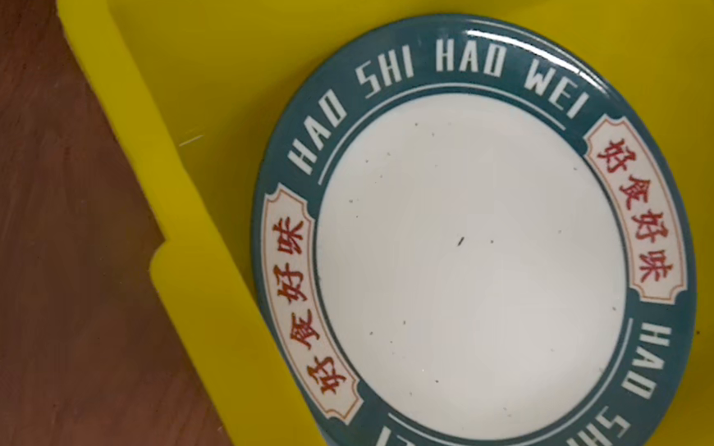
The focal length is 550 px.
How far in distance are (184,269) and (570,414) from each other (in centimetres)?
17.2

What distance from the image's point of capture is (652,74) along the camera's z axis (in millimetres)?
327

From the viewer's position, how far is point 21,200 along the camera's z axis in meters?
0.238

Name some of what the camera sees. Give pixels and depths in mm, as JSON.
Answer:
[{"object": "teal-rimmed printed plate", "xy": [471, 262], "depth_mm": 249}]

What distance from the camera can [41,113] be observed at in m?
0.251

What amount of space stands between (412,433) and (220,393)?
9.9 centimetres

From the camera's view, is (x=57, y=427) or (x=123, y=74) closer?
(x=123, y=74)

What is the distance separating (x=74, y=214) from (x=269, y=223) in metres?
0.087

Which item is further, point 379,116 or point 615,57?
point 615,57

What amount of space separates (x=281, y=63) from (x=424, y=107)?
0.065 metres

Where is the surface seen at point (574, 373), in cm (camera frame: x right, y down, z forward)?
(9.9, 6.5, 23.7)

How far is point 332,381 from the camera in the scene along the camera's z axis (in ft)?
0.674

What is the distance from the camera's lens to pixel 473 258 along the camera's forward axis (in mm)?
249

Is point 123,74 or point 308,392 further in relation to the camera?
point 308,392

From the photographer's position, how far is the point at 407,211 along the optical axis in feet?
0.809

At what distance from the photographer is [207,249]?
147 mm

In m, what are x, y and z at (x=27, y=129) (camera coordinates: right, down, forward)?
(-0.135, -0.033, 0.247)

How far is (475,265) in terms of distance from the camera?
9.78 inches
